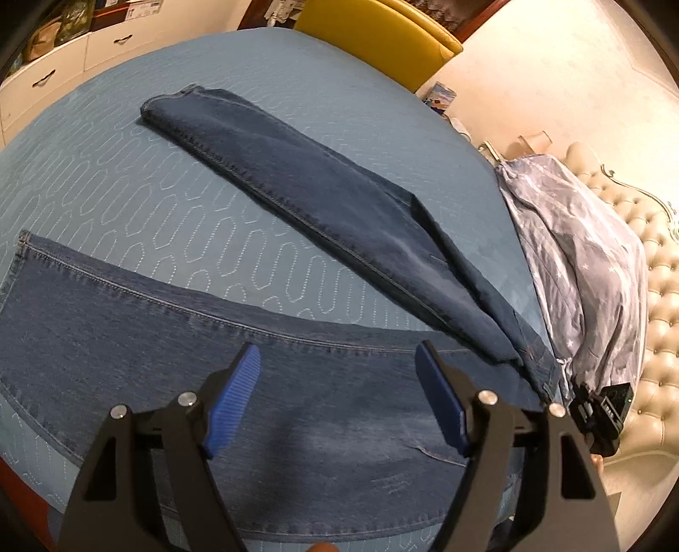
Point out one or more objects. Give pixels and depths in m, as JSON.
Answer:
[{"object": "light blue quilted bedspread", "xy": [127, 182], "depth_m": 0.193}]

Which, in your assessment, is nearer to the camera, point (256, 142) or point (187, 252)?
point (187, 252)

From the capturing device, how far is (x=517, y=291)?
603mm

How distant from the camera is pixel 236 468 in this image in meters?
0.148

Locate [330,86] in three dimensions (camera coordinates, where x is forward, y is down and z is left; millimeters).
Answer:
(564, -525, 27)

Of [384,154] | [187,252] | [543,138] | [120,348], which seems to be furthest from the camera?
[543,138]

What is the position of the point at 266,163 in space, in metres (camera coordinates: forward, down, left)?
(0.268, -0.134, 0.084)

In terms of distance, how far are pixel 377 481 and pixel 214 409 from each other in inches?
8.37

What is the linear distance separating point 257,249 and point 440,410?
0.218 m

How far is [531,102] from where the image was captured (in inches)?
49.74

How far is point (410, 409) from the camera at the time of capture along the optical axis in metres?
0.249

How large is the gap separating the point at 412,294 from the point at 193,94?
16.93 inches

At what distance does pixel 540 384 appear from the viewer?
0.393 metres

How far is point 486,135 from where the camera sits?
1685 millimetres

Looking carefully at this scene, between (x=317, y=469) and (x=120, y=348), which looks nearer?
(x=120, y=348)

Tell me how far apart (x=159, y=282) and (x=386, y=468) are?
26.6cm

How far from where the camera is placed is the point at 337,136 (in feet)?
1.444

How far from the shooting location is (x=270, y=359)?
0.202m
